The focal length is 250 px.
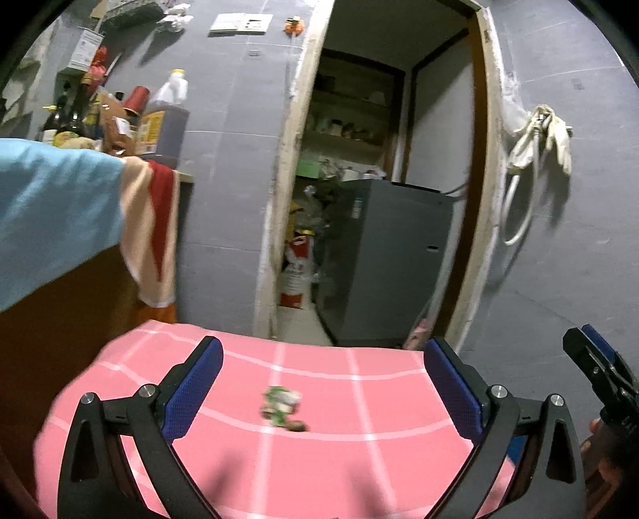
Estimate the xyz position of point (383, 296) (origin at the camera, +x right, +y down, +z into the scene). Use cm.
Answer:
(29.3, 13.0, 112.8)

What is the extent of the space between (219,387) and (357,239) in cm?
90.0

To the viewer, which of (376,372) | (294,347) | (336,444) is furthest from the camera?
(294,347)

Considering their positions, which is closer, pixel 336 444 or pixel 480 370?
pixel 336 444

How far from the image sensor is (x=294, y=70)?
0.493m

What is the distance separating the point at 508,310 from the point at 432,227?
1.796ft

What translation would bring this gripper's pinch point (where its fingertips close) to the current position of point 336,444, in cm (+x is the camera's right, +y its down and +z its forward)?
(1.6, 13.9, 6.7)

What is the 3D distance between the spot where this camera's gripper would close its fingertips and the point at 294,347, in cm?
24.4

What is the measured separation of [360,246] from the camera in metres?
1.029

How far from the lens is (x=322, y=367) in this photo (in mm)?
323

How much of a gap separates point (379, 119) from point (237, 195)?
1.707 meters

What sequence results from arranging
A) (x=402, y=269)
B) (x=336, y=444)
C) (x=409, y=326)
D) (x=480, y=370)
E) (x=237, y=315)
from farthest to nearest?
1. (x=409, y=326)
2. (x=402, y=269)
3. (x=480, y=370)
4. (x=237, y=315)
5. (x=336, y=444)

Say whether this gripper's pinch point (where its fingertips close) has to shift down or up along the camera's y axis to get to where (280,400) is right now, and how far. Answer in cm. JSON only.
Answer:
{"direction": "down", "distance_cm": 9.8}

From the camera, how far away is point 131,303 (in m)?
0.307

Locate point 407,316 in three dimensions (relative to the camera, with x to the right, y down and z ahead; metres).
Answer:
(0.445, 0.247, 1.192)

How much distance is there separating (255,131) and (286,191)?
0.585ft

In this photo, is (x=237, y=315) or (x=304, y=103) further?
(x=237, y=315)

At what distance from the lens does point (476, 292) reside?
77.2 centimetres

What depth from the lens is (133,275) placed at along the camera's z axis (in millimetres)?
308

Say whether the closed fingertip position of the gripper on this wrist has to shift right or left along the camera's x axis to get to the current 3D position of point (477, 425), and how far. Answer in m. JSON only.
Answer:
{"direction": "right", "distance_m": 0.050}

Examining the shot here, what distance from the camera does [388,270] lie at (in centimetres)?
109.4

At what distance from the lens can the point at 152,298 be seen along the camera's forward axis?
0.389 m

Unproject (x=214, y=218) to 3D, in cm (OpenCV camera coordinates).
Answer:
(-27.1, -12.6, 56.9)

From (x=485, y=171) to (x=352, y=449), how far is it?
937mm

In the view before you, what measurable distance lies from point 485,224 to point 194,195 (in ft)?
3.025

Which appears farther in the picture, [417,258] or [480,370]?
[417,258]

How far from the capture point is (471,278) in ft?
2.568
